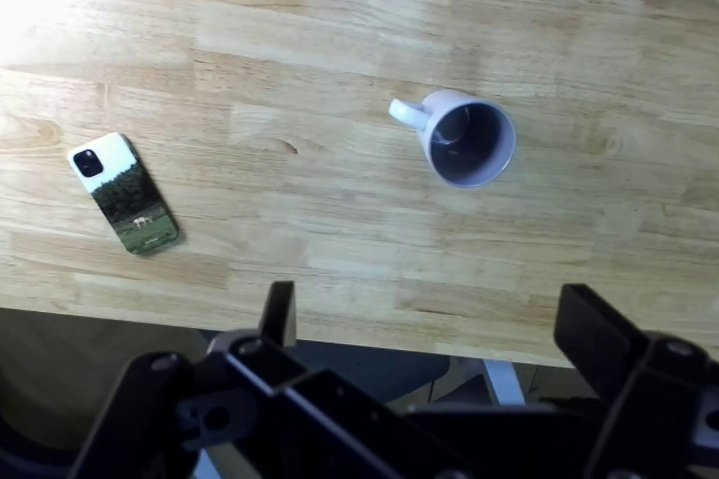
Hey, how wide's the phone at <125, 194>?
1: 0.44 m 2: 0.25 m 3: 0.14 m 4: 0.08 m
4
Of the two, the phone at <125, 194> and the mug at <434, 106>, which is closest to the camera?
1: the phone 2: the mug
2
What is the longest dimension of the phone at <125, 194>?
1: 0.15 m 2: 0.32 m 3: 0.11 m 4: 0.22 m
1
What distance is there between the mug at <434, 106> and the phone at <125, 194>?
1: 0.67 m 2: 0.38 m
2
